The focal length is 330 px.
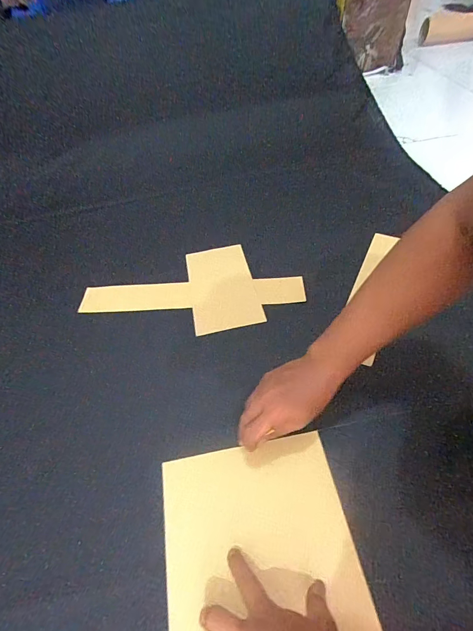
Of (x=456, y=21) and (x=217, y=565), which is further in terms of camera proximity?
(x=456, y=21)

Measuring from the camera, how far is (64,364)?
0.59 meters

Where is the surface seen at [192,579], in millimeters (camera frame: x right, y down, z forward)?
(-51, 303, 374)

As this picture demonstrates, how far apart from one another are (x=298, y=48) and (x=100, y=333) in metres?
1.13

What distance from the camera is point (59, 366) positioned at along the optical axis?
590 mm

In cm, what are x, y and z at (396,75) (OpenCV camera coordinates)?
(57.8, -86.8, 117.7)

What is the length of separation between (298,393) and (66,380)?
42.5cm

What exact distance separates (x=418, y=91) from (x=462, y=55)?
302 millimetres

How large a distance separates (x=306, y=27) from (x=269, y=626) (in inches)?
54.21

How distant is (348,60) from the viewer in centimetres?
119.7

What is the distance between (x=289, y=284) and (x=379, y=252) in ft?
0.71

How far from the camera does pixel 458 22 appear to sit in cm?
134.4

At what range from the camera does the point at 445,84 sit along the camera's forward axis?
1188 millimetres

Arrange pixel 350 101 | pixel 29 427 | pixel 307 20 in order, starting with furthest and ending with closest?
pixel 307 20
pixel 350 101
pixel 29 427

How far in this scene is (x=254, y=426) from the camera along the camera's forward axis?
389 mm

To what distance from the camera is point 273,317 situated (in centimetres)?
58.5

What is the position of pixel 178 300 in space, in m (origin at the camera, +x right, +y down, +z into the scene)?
(-0.111, -0.028, 0.616)

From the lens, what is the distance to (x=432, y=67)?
1211 millimetres

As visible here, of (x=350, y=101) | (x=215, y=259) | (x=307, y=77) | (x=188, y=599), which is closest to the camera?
(x=188, y=599)

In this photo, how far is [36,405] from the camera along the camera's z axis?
0.55 metres

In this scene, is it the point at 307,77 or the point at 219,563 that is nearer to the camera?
the point at 219,563

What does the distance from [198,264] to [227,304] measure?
117 mm

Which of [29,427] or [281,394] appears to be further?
[29,427]
